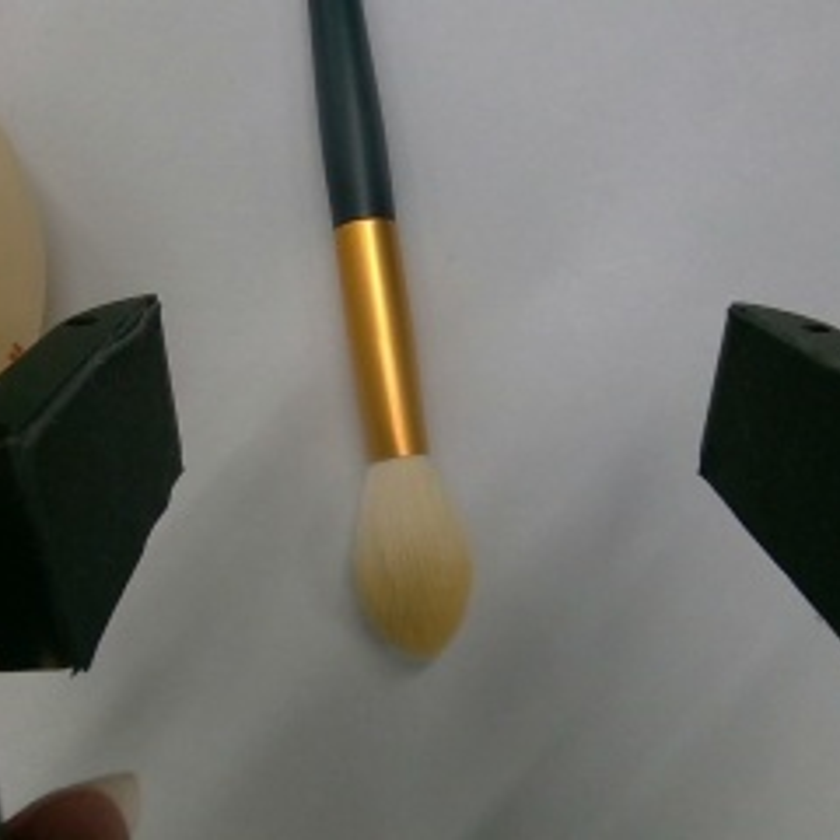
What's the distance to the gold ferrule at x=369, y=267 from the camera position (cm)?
Roughly 14.8 centimeters.
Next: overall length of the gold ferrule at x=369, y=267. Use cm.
Maybe 4.6 centimeters.
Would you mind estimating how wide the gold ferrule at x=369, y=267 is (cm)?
It's about 1.2 centimeters across.
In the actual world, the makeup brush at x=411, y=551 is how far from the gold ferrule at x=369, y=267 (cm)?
5.5 centimeters
